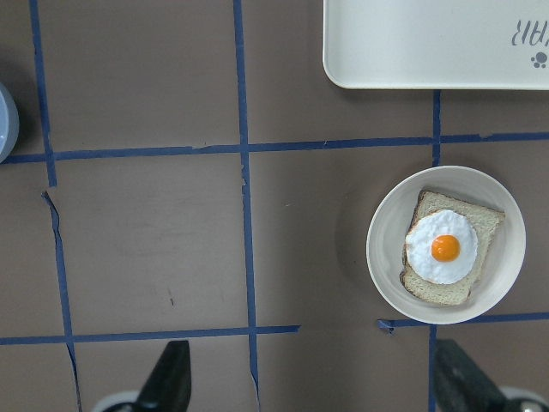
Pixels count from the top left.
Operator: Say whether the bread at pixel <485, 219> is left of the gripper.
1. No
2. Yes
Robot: 1
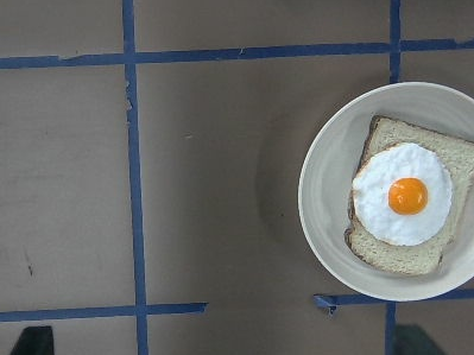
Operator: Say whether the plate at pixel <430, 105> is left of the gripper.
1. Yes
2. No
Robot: 2
